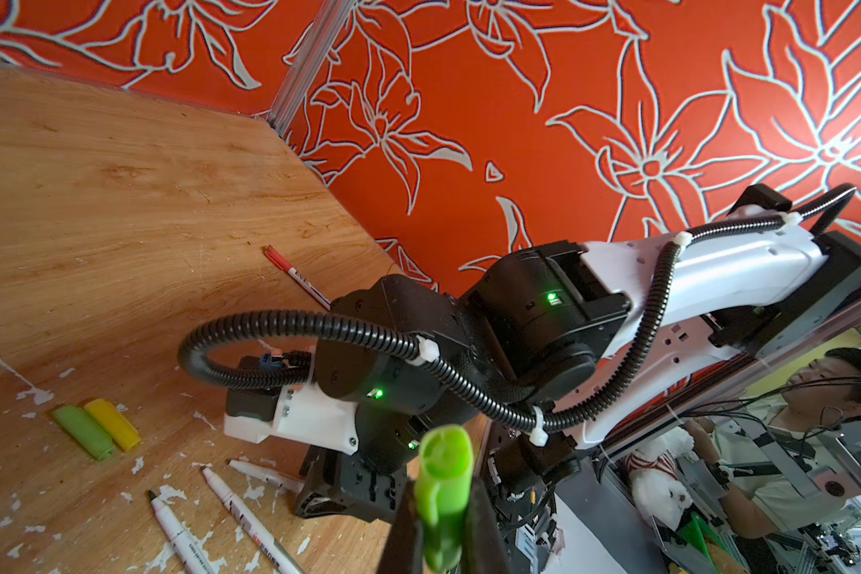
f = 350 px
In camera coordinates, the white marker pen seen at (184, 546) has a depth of 24 cm.
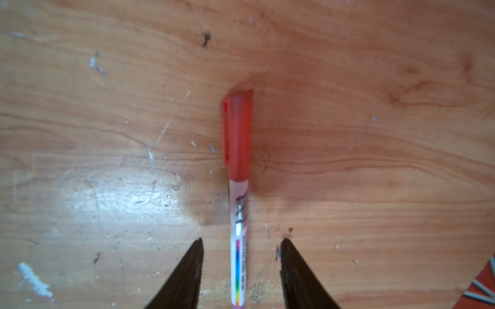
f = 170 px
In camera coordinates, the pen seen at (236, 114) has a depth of 8 cm.
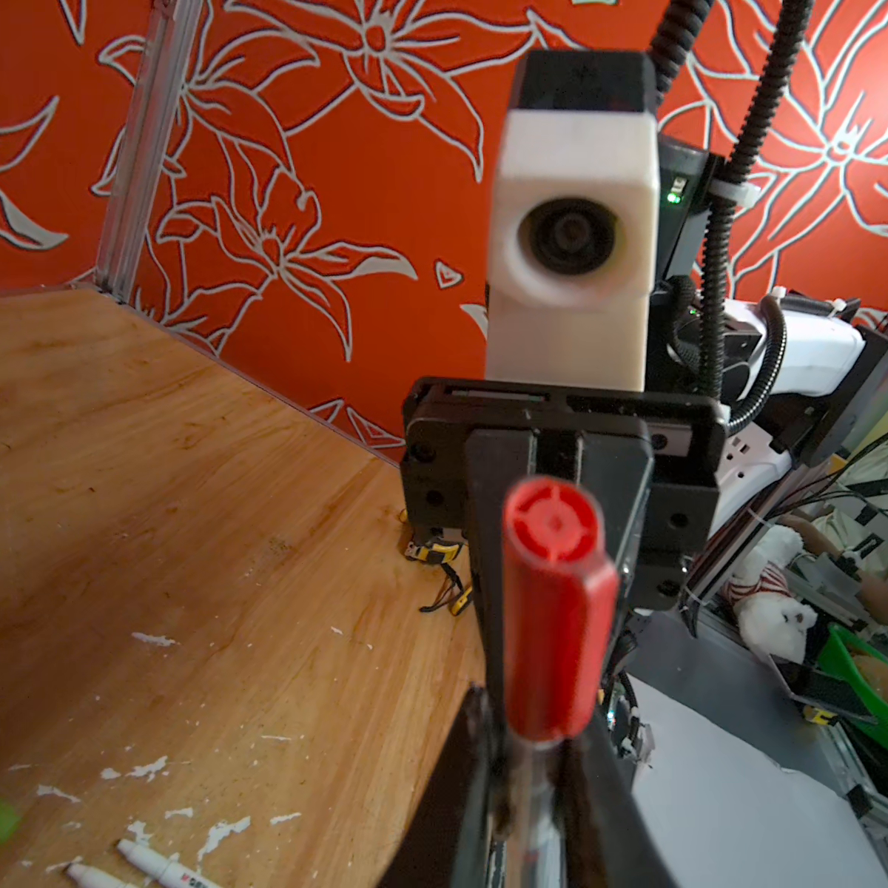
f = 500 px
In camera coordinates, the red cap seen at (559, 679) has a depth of 7 cm.
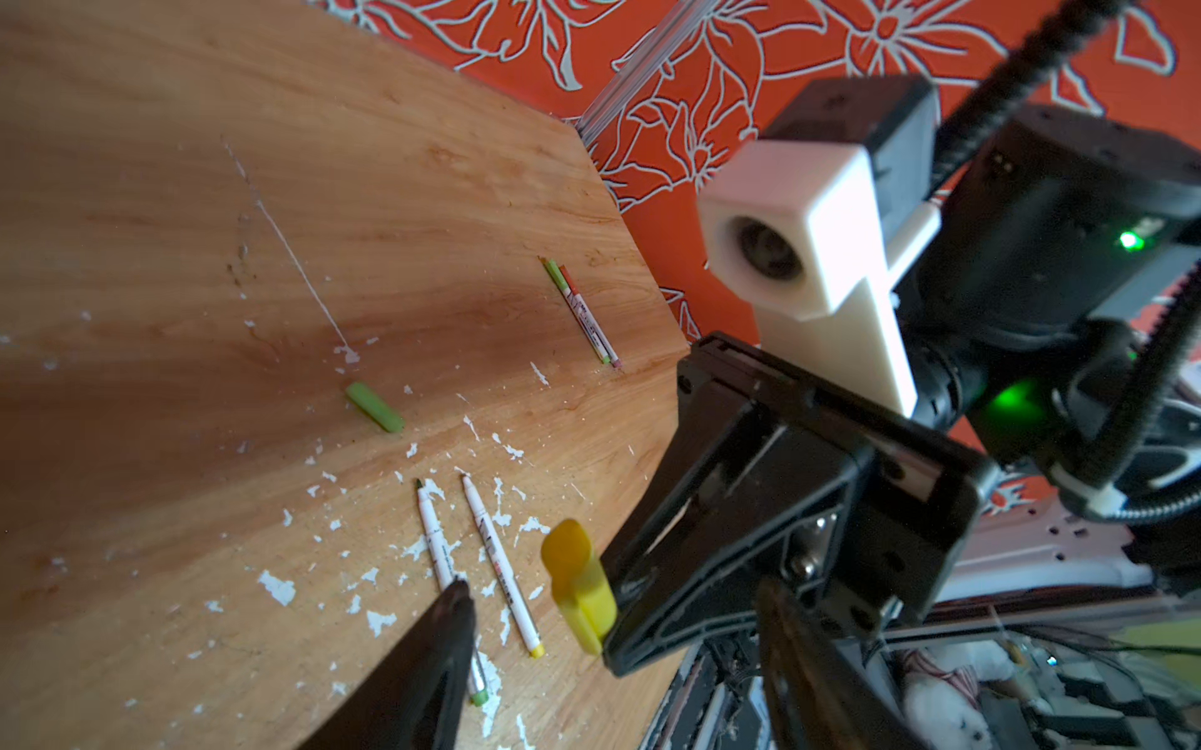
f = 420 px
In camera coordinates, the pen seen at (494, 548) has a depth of 31 cm.
